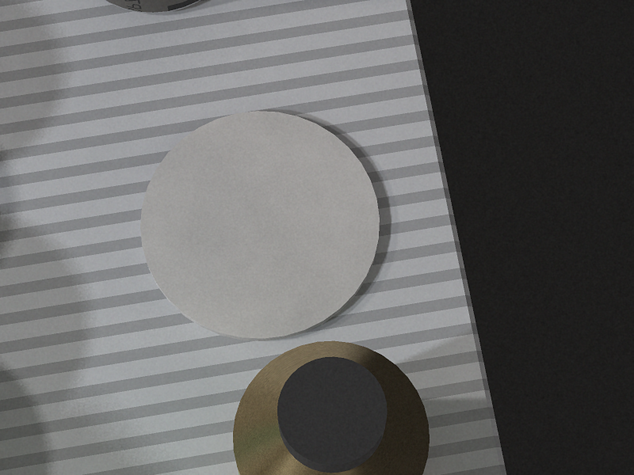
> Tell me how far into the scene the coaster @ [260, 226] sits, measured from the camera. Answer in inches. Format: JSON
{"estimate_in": 23.6}
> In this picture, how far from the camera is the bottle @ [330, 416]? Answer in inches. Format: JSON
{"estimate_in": 17.9}
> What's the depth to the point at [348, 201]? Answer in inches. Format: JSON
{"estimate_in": 23.7}
